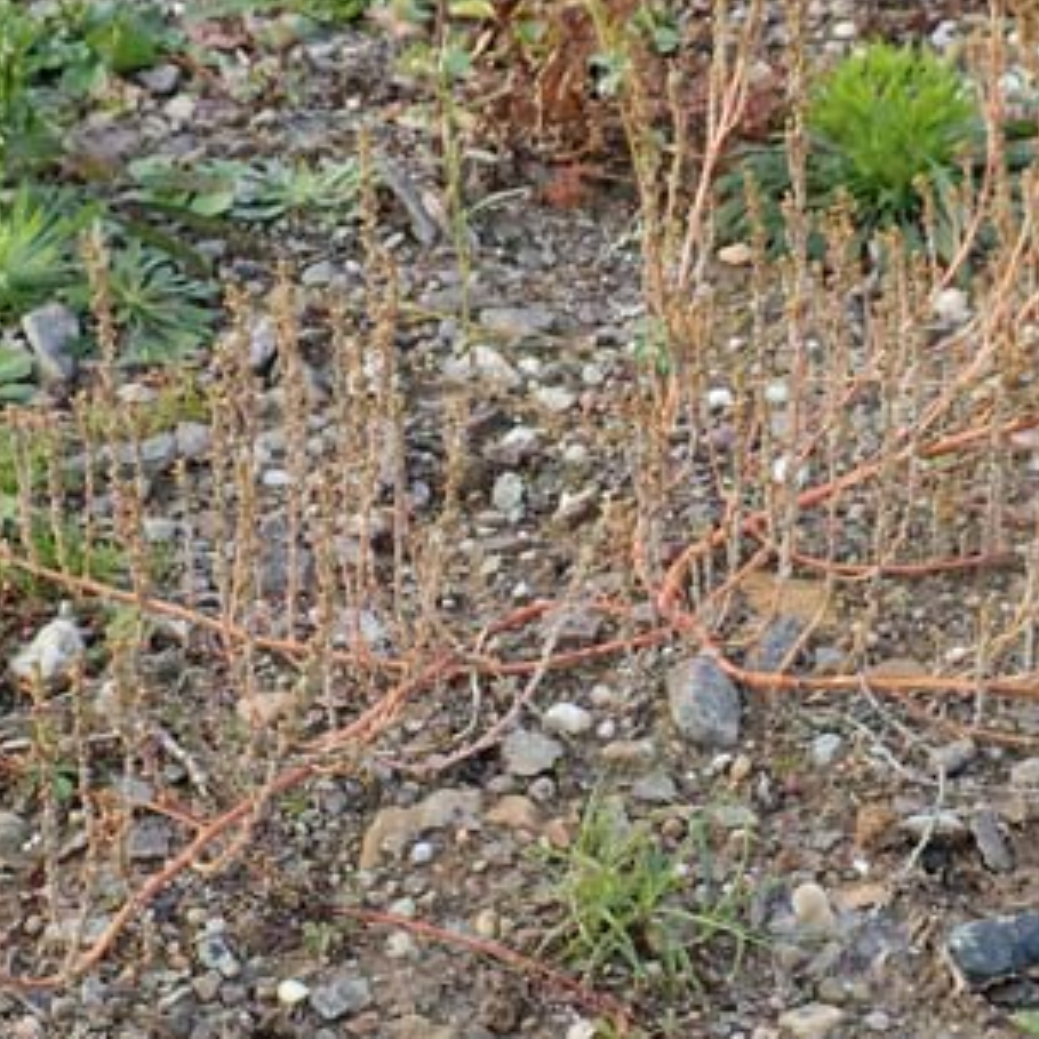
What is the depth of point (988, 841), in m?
3.320
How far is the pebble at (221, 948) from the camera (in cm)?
317.7
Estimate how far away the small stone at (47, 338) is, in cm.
418.9
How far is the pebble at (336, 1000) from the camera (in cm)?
312.7
